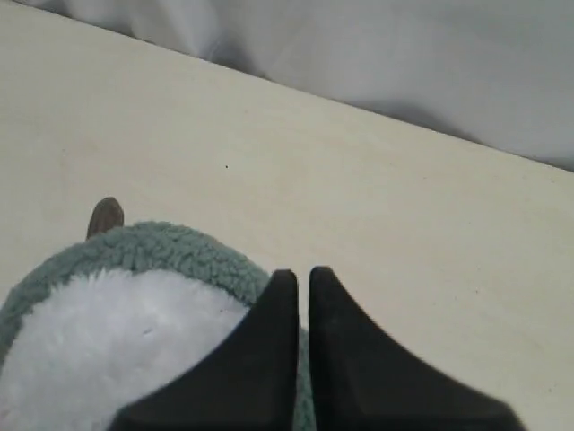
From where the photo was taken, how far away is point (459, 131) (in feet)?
1.466

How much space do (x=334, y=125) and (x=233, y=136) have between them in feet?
0.332

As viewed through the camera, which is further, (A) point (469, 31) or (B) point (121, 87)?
(B) point (121, 87)

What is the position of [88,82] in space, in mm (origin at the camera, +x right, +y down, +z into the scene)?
(-201, -118, 454)

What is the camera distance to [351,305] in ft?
0.306

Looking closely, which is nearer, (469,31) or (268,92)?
(469,31)

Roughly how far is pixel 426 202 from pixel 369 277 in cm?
9.5

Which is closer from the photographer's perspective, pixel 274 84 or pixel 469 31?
pixel 469 31

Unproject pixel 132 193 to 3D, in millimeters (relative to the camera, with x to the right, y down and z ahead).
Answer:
(-134, -4, 387)

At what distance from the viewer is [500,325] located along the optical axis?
344 mm

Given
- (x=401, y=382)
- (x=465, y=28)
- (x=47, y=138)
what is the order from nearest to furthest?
1. (x=401, y=382)
2. (x=465, y=28)
3. (x=47, y=138)

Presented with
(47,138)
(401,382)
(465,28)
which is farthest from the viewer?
(47,138)

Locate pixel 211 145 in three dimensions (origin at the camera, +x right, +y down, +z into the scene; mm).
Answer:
(-71, -50, 421)

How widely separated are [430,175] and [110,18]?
376 millimetres

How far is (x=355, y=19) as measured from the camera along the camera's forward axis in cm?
38.0

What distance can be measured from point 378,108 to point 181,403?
17.05 inches

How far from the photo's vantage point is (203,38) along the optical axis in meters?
0.461

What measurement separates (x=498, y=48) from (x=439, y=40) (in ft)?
0.148

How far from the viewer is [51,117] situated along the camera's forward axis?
42.6 centimetres

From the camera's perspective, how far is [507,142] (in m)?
0.438

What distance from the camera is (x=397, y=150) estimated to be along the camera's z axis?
431 mm

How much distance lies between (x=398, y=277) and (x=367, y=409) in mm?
319

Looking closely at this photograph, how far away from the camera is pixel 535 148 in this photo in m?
0.432
